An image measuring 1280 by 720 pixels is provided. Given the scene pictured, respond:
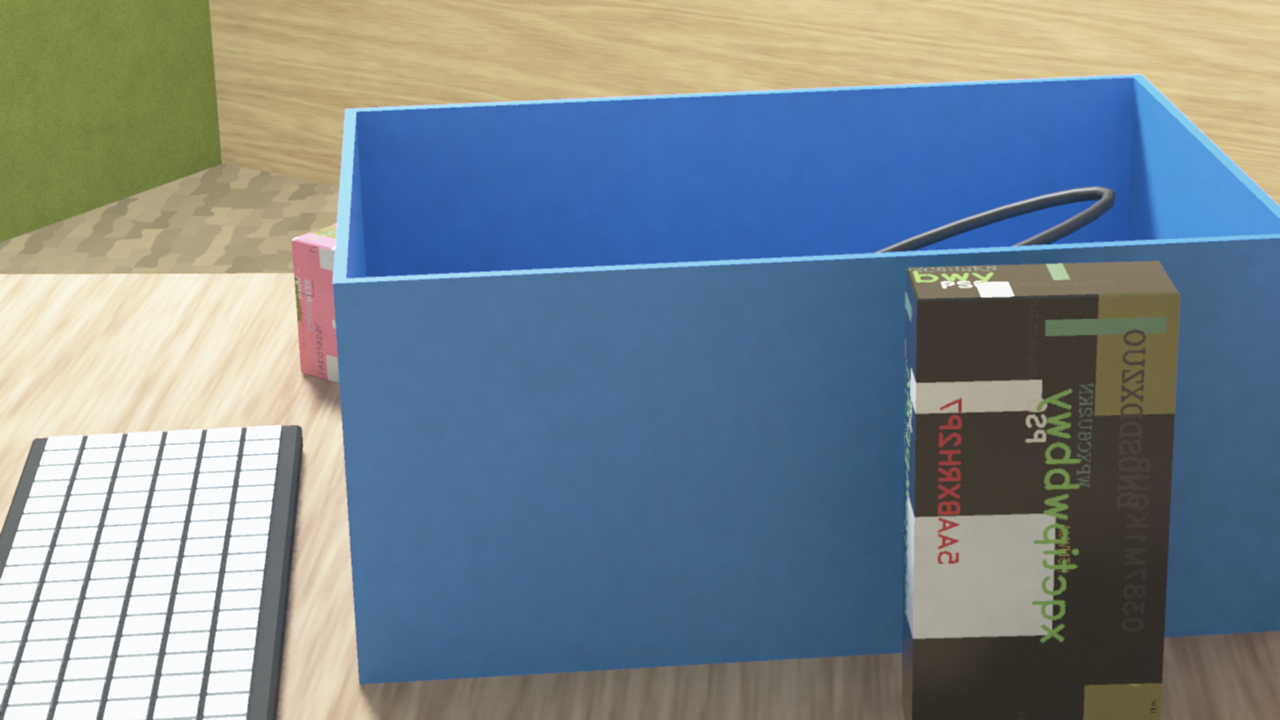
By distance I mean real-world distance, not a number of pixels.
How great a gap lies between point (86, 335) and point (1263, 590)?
68.9cm

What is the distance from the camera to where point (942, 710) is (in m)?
1.007

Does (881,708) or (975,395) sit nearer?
(975,395)

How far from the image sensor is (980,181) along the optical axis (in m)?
1.314

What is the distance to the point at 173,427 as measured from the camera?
4.489ft

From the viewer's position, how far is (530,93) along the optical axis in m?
4.575

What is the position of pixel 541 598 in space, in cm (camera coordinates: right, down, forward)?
(-3.9, 9.5, 109.0)

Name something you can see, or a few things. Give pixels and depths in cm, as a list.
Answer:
- keyboard (149, 575): 116.0 cm

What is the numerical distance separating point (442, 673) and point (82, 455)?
11.22 inches

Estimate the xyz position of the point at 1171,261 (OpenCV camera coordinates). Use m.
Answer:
(0.207, -0.038, 1.063)

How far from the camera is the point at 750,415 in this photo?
1.070m

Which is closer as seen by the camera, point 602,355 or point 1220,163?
point 602,355

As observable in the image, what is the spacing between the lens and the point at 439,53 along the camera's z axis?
4661 mm

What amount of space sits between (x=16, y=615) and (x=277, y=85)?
384.0 centimetres

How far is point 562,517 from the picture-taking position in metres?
1.079

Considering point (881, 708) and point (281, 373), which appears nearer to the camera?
point (881, 708)

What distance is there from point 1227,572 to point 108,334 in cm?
66.8

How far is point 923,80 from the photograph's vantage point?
4.138 m
